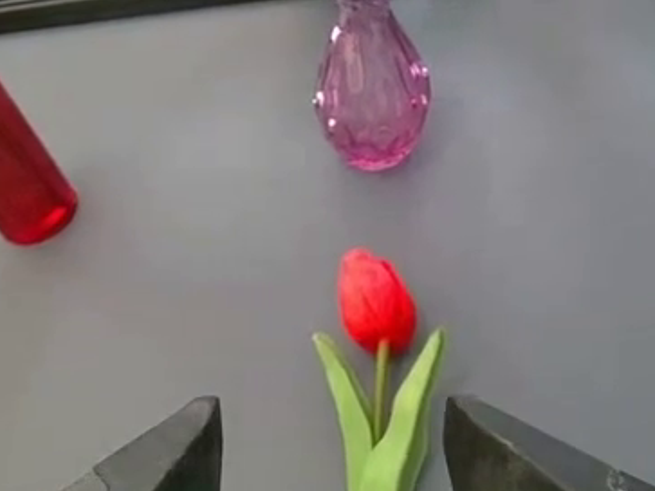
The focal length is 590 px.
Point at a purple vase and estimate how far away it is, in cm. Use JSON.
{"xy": [370, 101], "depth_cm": 28.6}
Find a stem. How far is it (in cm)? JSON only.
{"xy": [383, 347], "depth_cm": 24.5}
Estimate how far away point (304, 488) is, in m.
0.234
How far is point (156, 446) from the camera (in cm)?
8.2
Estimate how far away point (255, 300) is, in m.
0.291
